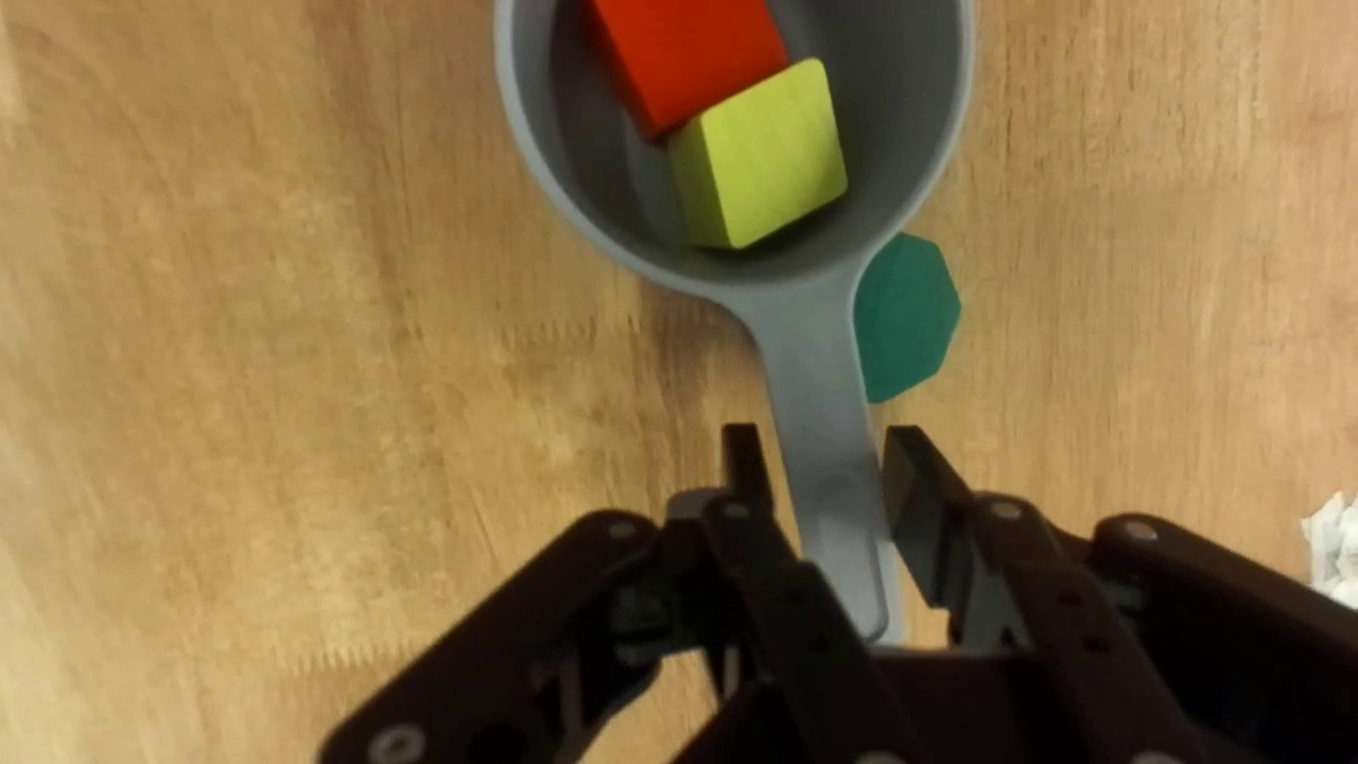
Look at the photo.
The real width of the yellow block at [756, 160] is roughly 27mm.
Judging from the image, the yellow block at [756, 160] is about 39mm long.
